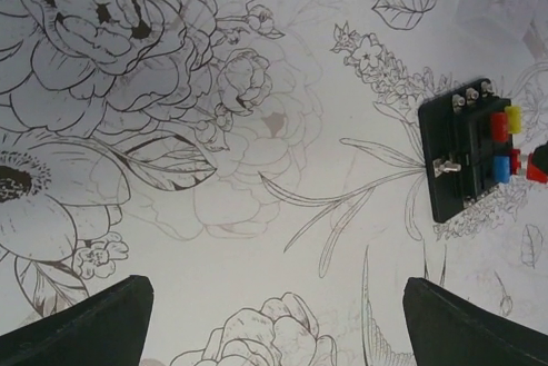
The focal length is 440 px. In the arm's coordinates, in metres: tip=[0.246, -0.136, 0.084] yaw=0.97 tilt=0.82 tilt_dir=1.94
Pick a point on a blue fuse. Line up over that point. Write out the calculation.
Blue fuse: pixel (501, 161)
Spot straight below the gripper: (184, 236)
Offset right in the image ~ 0.216 m
Offset up in the image ~ 0.032 m
Image right, in the arm's axes = (cos(yaw), sin(yaw)) = (cos(0.97), sin(0.97)) = (0.565, 0.825)
Image up, in the arm's axes = (-sin(yaw), cos(yaw)) = (-0.825, 0.565)
Move = offset right * image right + offset up * image up = 0.216 * (0.565, 0.825) + 0.032 * (-0.825, 0.565) = (0.096, 0.196) m
Target = tip + move = (0.246, -0.136) + (0.096, 0.196) = (0.342, 0.060) m
Length of the move = sqrt(0.096**2 + 0.196**2) = 0.218 m
Lined up already (within 0.02 m)? 0.218 >= 0.02, so no
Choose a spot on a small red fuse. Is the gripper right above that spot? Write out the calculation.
Small red fuse: pixel (499, 119)
Spot straight below the gripper: (184, 236)
Offset right in the image ~ 0.207 m
Offset up in the image ~ 0.059 m
Image right, in the arm's axes = (cos(yaw), sin(yaw)) = (cos(0.97), sin(0.97)) = (0.565, 0.825)
Image up, in the arm's axes = (-sin(yaw), cos(yaw)) = (-0.825, 0.565)
Move = offset right * image right + offset up * image up = 0.207 * (0.565, 0.825) + 0.059 * (-0.825, 0.565) = (0.068, 0.204) m
Target = tip + move = (0.246, -0.136) + (0.068, 0.204) = (0.314, 0.068) m
Length of the move = sqrt(0.068**2 + 0.204**2) = 0.215 m
Lined up (within 0.02 m)? 0.215 >= 0.02, so no
